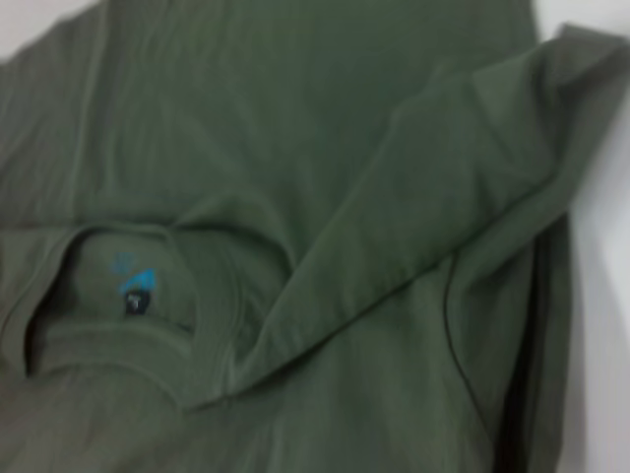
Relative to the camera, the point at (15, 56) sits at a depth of 56.8 cm.
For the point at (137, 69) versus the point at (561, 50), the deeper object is the point at (137, 69).
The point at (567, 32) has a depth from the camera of 25.3 cm.
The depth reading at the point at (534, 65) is 25.4 cm.
